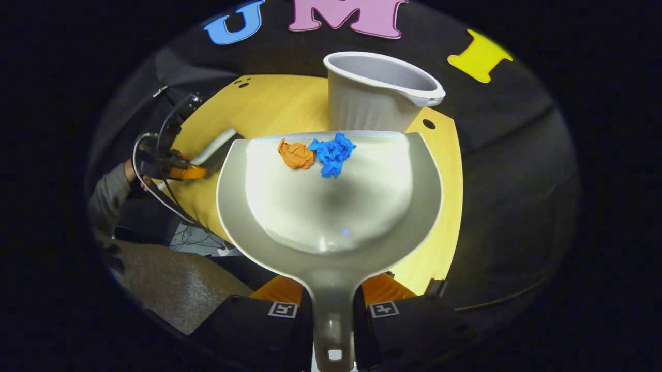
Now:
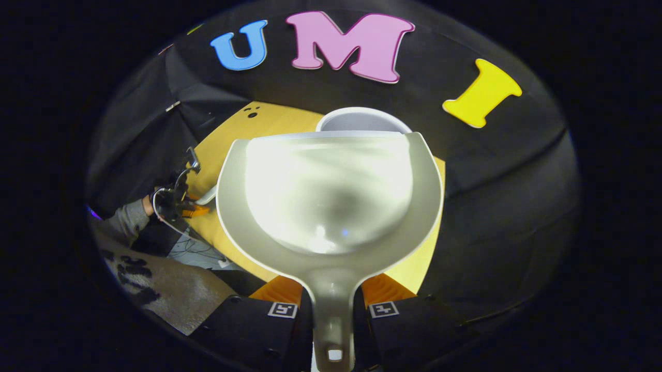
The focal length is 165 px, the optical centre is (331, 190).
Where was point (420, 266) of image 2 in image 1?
[451, 227]
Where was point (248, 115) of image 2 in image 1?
[239, 86]
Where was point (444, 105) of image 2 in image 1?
[448, 59]
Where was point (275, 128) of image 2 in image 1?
[269, 92]
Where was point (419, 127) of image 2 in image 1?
hidden
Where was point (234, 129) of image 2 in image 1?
[224, 101]
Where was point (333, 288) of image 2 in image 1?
moved
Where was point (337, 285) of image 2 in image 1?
moved
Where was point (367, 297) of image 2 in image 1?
on the gripper
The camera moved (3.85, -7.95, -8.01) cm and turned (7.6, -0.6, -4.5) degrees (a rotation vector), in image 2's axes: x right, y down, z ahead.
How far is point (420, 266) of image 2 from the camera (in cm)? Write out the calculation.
Same point in image 1: (451, 227)
Lens distortion: too large to triangulate
Estimated depth ≈ 39.4 cm
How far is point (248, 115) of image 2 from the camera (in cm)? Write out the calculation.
Same point in image 1: (239, 86)
Lens distortion: too large to triangulate
Estimated depth ≈ 72.4 cm
